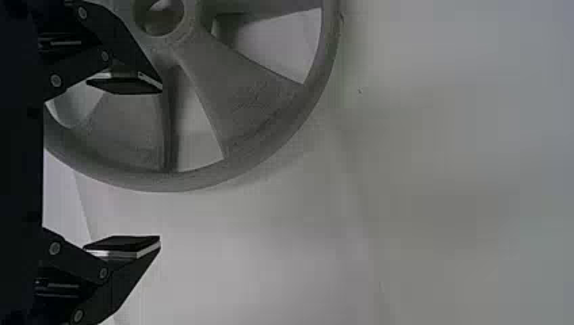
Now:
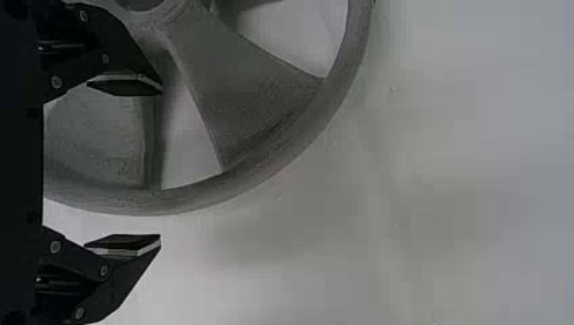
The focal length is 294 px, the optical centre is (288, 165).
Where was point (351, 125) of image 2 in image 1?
[327, 124]
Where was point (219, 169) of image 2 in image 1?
[221, 156]
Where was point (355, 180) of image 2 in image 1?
[330, 170]
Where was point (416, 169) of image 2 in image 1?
[380, 161]
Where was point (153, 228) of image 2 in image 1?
[170, 203]
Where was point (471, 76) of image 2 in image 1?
[429, 83]
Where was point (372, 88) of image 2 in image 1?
[346, 93]
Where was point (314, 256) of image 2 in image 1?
[297, 231]
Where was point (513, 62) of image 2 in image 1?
[464, 71]
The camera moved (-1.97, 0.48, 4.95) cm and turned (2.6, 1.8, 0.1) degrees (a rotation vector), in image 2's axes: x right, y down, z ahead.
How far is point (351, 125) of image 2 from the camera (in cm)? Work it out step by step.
Match in image 1: (327, 124)
Lens distortion: small
Corrected for the turn = (327, 124) rotated by (-2.6, -1.8, -0.1) degrees = (317, 138)
Parallax in x = 317 - 351 = -34 px
Pixels from centre = 317 - 288 = 29 px
Depth = (focal length * move right - pixels from centre * move ahead) / parallax = (294 * (-1.97) - 29 * 4.95) / (-34) = (-579.18 - 143.55) / (-34) = -722.73 / (-34) = 21.3 cm
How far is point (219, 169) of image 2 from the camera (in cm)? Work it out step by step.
Match in image 1: (221, 156)
Lens distortion: small
Corrected for the turn = (221, 156) rotated by (-2.6, -1.8, -0.1) degrees = (211, 169)
Parallax in x = 211 - 219 = -8 px, too small to triangulate
Depth by eye ≈ 22.0 cm
